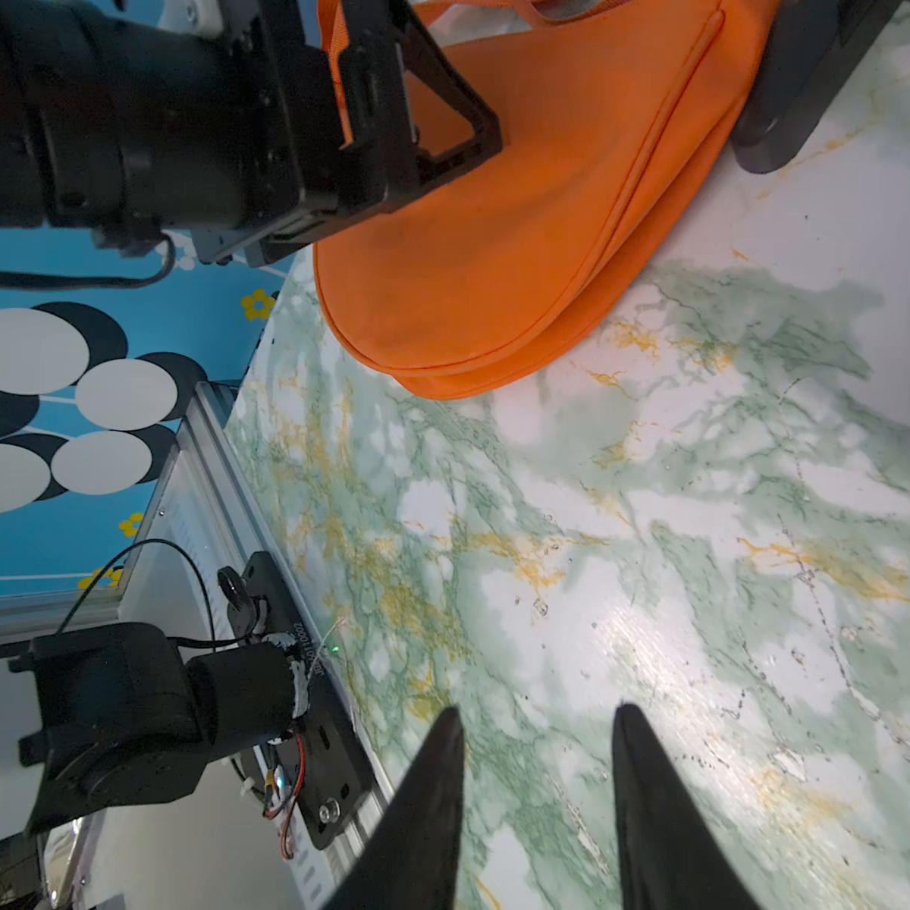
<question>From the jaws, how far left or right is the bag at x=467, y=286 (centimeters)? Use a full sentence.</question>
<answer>The arm's lateral step to align the jaws with the bag at x=467, y=286 is 2.9cm left.</answer>
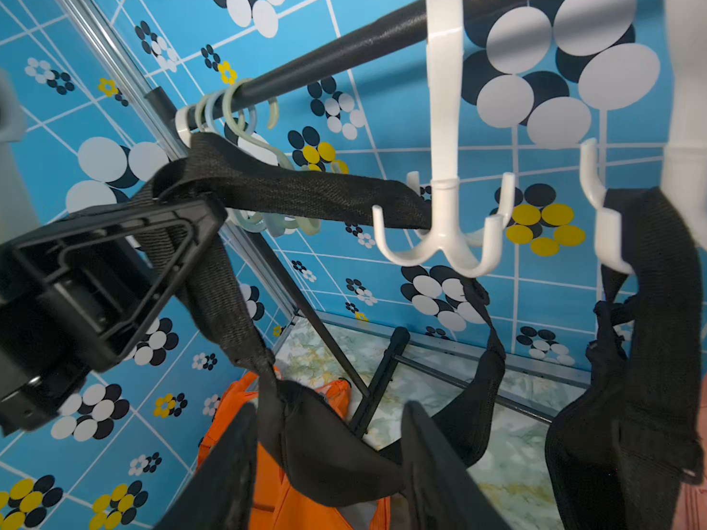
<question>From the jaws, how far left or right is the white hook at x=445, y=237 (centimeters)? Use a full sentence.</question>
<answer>The arm's lateral step to align the jaws with the white hook at x=445, y=237 is 6.1cm right.</answer>
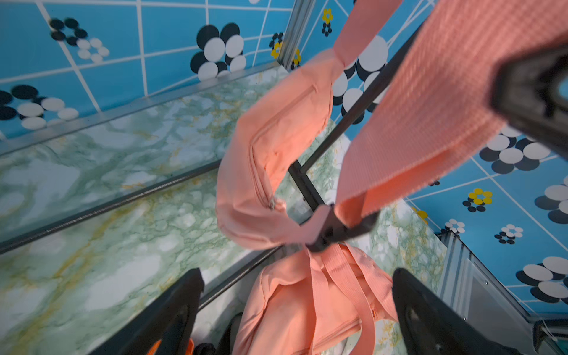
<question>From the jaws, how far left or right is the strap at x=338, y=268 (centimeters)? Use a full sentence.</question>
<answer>The arm's lateral step to align the jaws with the strap at x=338, y=268 is 7.8cm right.</answer>
